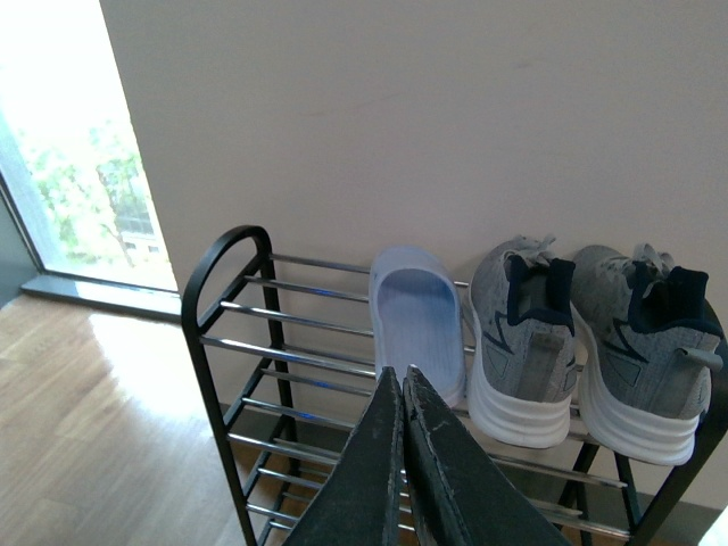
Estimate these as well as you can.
Order the spot at 463,468 and the pale blue slide sandal @ 416,313 by distance to the camera: which is closest?
Options: the spot at 463,468 | the pale blue slide sandal @ 416,313
the spot at 463,468
Judging from the image, how far is the pale blue slide sandal @ 416,313 from the spot at 605,205?
Options: 43 centimetres | 13 centimetres | 24 centimetres | 7 centimetres
24 centimetres
Find the depth of the spot at 427,242.
Options: 33 centimetres | 98 centimetres | 57 centimetres
57 centimetres
Now determine: the spot at 59,421 or the spot at 687,213, which is farther from the camera?
Options: the spot at 687,213 | the spot at 59,421
the spot at 59,421
distance the spot at 388,100 and the spot at 463,468
Options: 48 centimetres | 5 centimetres | 11 centimetres | 23 centimetres
48 centimetres
